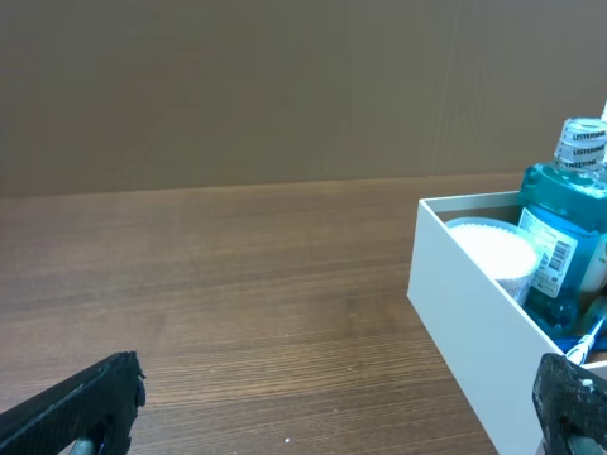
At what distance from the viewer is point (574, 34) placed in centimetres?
54.7

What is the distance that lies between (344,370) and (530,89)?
0.515 meters

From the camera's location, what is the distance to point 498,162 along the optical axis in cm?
63.6

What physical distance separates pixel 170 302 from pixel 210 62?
1.027 ft

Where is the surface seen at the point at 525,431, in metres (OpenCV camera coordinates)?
(0.122, 0.113, 0.214)

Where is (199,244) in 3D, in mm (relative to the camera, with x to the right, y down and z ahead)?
(-117, 19, 478)

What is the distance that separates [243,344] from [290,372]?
0.049 metres

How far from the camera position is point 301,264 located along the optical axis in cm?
43.6

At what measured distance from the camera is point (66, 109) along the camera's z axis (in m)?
0.547

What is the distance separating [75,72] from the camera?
52.7 cm

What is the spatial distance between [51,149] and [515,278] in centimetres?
58.1

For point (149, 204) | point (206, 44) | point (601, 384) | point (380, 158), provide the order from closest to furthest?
1. point (601, 384)
2. point (206, 44)
3. point (149, 204)
4. point (380, 158)

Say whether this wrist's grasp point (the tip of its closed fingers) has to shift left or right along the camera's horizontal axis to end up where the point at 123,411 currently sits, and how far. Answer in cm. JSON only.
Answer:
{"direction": "left", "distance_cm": 4.6}

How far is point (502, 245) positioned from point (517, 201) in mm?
60

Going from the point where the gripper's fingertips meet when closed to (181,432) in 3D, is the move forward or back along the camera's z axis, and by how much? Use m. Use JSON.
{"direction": "forward", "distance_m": 0.178}

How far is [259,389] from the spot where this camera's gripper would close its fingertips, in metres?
0.224

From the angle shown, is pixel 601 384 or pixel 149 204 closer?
pixel 601 384

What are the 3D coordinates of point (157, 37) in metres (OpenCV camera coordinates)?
(-0.176, -0.232, 0.514)

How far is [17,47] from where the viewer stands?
20.05 inches

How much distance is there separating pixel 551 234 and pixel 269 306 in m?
0.244

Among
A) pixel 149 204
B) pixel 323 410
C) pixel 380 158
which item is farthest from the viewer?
pixel 380 158

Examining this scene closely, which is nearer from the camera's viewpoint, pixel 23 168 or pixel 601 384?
pixel 601 384

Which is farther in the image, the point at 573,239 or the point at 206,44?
the point at 206,44

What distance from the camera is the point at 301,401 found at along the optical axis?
0.289 metres

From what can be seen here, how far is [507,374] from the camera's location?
0.227 meters

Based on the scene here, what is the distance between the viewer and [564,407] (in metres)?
0.078

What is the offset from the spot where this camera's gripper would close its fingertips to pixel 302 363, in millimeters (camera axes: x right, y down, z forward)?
(-7, 72, 225)
